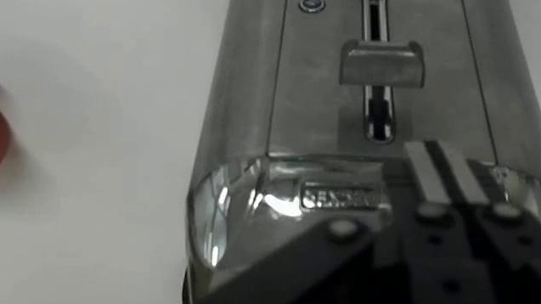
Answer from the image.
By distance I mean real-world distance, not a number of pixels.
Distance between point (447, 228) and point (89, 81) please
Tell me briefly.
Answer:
Approximately 35.2 cm.
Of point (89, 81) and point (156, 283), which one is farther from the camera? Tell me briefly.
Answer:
Point (156, 283), I'd say.
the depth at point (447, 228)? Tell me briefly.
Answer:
It's roughly 12.3 cm from the lens.
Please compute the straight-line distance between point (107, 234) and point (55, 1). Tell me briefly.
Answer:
I get 22.7 cm.
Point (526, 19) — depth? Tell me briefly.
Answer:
Looks like 35.4 cm.
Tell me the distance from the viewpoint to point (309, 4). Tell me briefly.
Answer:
I'd estimate 26.7 cm.
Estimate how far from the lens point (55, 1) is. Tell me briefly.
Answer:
That's 39.0 cm.
